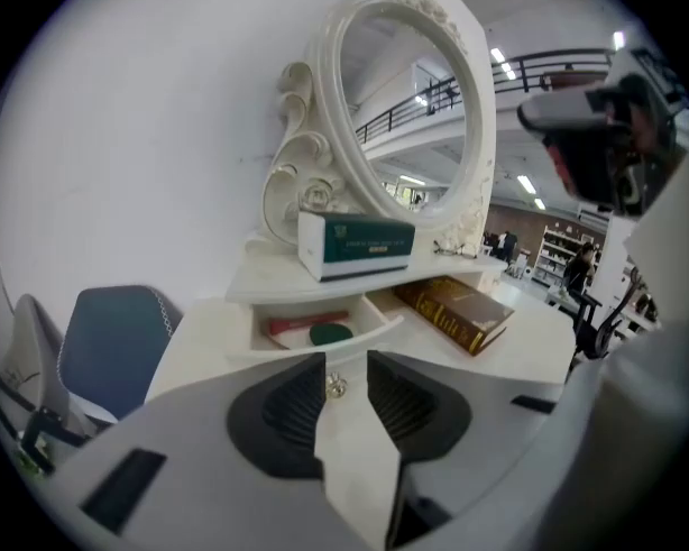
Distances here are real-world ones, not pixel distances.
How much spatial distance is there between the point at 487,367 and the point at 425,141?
398.2 cm

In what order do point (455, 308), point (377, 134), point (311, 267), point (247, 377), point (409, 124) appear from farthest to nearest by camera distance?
point (377, 134), point (409, 124), point (455, 308), point (311, 267), point (247, 377)

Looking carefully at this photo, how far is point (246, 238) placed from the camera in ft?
0.874

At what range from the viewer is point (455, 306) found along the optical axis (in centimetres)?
26.9

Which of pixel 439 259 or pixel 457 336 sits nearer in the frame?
pixel 457 336

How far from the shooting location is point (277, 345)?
8.44 inches

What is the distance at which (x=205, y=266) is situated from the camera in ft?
0.884

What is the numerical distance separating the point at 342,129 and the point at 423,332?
1.219 feet

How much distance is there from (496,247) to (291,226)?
22.093 ft

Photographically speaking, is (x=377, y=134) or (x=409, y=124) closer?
(x=409, y=124)

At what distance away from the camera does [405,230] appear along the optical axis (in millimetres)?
244

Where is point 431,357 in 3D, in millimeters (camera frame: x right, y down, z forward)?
(130, 123, 224)

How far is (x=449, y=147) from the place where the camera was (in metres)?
2.631

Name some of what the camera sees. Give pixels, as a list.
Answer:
- drawer [279,347]

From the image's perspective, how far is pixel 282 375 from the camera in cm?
6.8

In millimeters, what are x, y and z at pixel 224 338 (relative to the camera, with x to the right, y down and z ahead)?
(-179, 95, 216)

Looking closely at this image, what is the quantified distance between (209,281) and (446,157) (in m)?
4.863

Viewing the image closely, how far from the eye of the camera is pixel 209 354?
0.602 ft
